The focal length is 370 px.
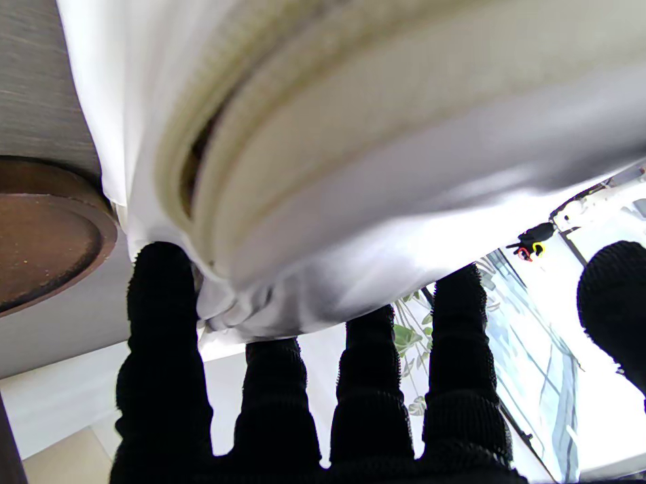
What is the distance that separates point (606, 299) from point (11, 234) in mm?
186

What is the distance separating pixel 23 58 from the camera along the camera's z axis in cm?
10.2

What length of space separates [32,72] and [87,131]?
29mm

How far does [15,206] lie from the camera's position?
0.129 meters

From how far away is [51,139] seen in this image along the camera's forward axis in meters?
0.129

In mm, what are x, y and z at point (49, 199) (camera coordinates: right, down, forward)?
(-99, -15, 134)

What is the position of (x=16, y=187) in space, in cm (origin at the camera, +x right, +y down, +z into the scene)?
(-10.3, -1.8, 12.4)

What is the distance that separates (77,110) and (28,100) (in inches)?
0.56

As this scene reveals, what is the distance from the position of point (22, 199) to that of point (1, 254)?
38 mm

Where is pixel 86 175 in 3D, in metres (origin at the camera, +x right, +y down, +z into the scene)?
(-0.097, -0.027, 0.152)

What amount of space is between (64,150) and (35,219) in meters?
0.029

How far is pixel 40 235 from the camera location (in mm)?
150

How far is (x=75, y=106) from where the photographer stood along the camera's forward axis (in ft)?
0.405

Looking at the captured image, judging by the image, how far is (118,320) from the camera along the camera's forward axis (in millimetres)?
353

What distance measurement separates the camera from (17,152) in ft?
0.414

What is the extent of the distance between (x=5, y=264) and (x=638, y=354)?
0.683 feet

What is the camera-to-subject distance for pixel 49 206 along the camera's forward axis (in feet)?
0.451

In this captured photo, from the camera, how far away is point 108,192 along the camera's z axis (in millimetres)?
160
